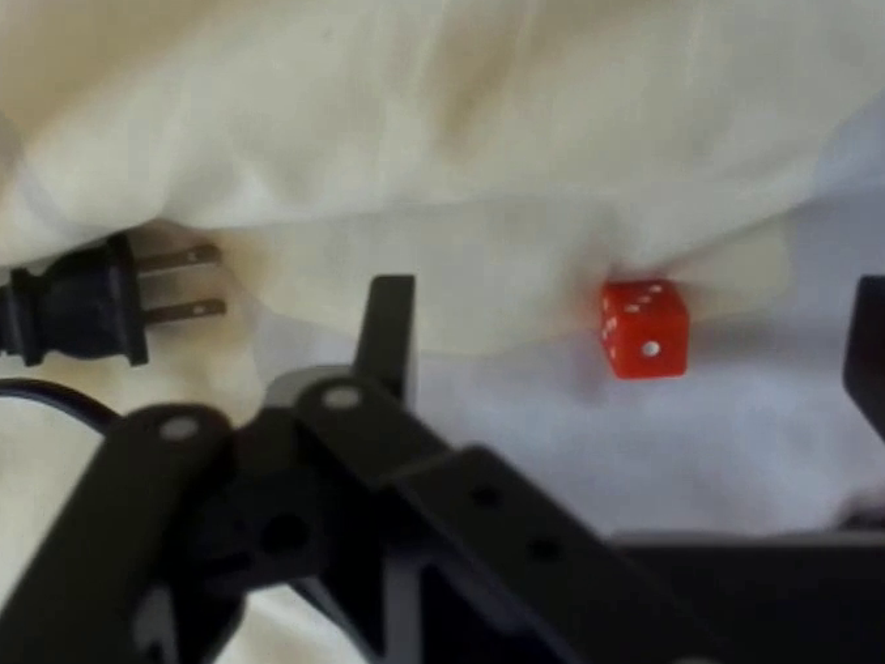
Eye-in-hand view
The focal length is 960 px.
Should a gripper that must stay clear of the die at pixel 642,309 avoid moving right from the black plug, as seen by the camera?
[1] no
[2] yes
[2] yes

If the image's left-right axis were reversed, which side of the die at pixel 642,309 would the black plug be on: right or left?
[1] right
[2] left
[1] right

